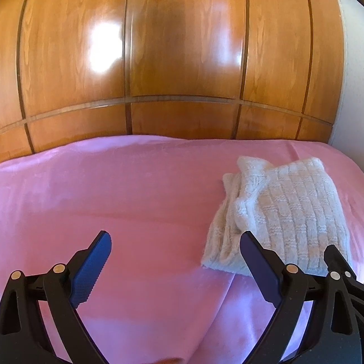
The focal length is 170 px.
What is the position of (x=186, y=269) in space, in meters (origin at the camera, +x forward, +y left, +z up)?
(0.218, -0.006, -0.122)

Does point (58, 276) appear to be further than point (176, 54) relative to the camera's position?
No

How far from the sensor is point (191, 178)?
0.375 metres

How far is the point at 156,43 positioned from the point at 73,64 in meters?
0.239

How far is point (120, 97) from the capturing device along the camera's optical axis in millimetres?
429

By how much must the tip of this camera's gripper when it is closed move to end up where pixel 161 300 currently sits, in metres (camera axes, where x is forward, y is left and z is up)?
(0.052, 0.020, -0.114)

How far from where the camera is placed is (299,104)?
543 mm

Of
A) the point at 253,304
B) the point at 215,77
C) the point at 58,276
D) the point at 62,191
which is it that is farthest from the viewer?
the point at 215,77

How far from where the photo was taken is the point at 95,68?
35.4 cm

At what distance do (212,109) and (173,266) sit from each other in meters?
0.468

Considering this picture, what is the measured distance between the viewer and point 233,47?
38.6cm

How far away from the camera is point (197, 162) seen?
1.372ft

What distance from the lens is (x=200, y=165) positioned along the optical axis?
41.1 centimetres

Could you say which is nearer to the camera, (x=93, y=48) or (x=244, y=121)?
(x=93, y=48)

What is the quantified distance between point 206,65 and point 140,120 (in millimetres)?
264

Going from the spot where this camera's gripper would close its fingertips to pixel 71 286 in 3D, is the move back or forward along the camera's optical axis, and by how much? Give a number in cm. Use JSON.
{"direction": "back", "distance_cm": 7.5}

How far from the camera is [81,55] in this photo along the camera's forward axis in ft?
1.041

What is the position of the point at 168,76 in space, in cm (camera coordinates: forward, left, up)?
(41.9, 3.6, 29.8)

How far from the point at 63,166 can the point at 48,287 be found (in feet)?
1.404

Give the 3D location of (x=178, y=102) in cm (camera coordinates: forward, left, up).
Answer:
(47.7, 0.8, 23.9)

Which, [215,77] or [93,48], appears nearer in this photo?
[93,48]

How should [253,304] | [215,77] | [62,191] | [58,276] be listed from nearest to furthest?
[58,276]
[253,304]
[62,191]
[215,77]

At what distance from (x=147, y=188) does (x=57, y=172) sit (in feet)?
0.828

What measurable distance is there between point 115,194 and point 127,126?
10.47 inches

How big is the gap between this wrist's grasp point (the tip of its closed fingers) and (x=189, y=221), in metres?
0.160

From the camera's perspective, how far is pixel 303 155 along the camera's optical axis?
46.9 centimetres

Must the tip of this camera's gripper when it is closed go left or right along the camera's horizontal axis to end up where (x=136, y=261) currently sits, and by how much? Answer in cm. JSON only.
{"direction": "left", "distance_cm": 6.0}
